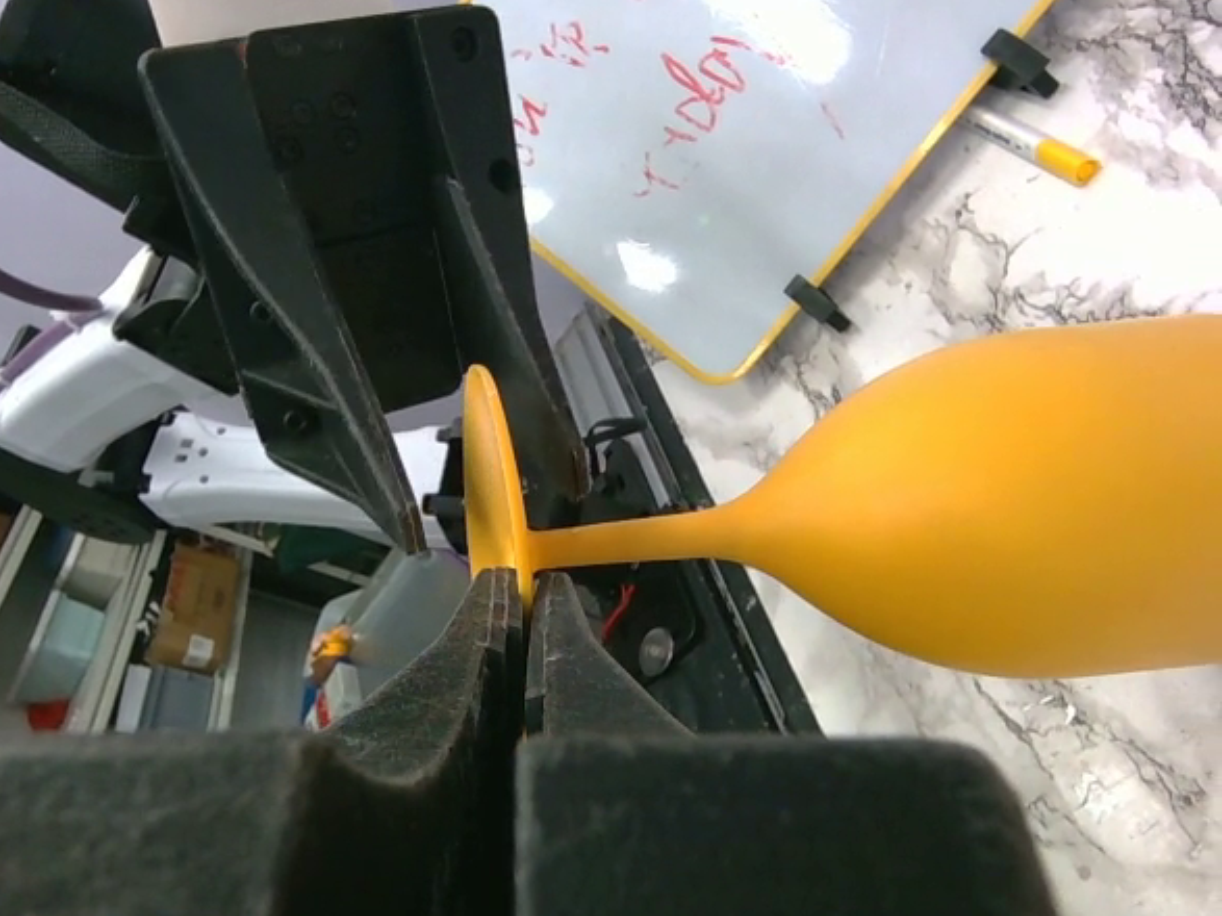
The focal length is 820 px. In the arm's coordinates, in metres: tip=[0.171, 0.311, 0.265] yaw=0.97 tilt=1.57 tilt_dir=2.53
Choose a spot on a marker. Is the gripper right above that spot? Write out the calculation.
Marker: at (1052, 155)
Going straight down, the gripper lands at: (1154, 841)
Error right in the image ≈ 0.095 m, after correcting for the viewing angle (in raw pixels, the point is left of the landing spot)
Error up in the image ≈ 0.286 m
Image right, in the arm's axes = (cos(yaw), sin(yaw)) = (cos(0.97), sin(0.97)) = (0.565, 0.825)
Image up, in the arm's axes = (-sin(yaw), cos(yaw)) = (-0.825, 0.565)
Move = error right * image right + error up * image up = 0.095 * (0.565, 0.825) + 0.286 * (-0.825, 0.565) = (-0.182, 0.240) m
Goal = tip + move = (0.171, 0.311) + (-0.182, 0.240) = (-0.011, 0.551) m
Length of the move = sqrt((-0.182)^2 + 0.240^2) = 0.301 m
Lined up (within 0.02 m)? 0.301 >= 0.02, so no
